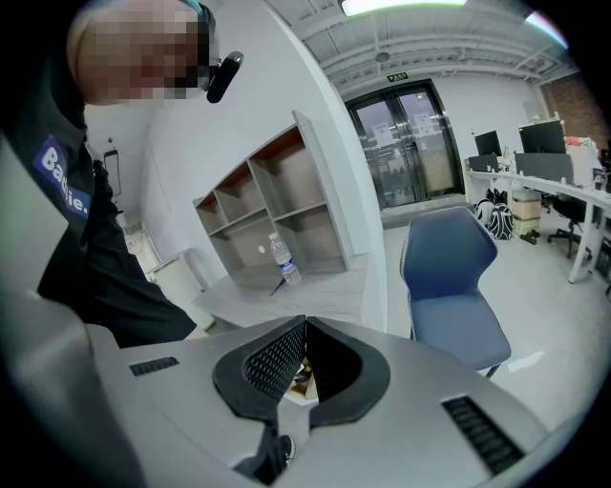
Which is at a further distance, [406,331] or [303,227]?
[406,331]

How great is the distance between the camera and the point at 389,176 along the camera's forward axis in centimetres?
266.1

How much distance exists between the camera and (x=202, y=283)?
1705mm

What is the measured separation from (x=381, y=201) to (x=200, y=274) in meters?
3.567

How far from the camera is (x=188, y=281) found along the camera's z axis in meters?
1.069

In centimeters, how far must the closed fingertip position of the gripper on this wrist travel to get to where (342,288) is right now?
38.6

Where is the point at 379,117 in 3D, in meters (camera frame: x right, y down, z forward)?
(1.455, -2.525, 2.135)

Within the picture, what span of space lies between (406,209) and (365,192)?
9.276ft

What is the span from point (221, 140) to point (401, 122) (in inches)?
128.63

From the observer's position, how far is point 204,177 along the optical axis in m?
0.829

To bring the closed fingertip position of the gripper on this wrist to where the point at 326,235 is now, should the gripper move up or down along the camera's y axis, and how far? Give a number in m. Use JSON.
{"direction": "up", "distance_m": 0.091}

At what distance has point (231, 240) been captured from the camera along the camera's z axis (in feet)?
3.196

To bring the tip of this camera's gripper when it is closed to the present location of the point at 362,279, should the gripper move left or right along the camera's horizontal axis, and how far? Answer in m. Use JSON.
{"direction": "right", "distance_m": 0.194}

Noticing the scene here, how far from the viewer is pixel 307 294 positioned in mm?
495

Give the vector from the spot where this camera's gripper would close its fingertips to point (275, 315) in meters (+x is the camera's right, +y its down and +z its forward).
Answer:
(-0.094, 0.183, 0.332)

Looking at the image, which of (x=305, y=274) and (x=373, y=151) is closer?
(x=305, y=274)

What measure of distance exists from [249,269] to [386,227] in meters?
2.884

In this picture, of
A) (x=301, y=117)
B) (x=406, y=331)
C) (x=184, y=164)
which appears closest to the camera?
(x=301, y=117)

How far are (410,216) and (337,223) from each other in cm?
300.0

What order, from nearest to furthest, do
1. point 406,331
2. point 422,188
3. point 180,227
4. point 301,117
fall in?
point 301,117, point 406,331, point 180,227, point 422,188

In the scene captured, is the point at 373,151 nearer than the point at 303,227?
No

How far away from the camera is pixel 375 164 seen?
8.715ft

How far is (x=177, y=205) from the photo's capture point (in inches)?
46.31

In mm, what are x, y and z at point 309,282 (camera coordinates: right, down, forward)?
(13, 152, 558)

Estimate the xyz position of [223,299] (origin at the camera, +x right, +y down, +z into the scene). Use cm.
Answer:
(-42.7, 28.9, 66.1)

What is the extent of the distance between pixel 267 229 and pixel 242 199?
8.86 inches

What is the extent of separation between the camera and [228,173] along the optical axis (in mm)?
575
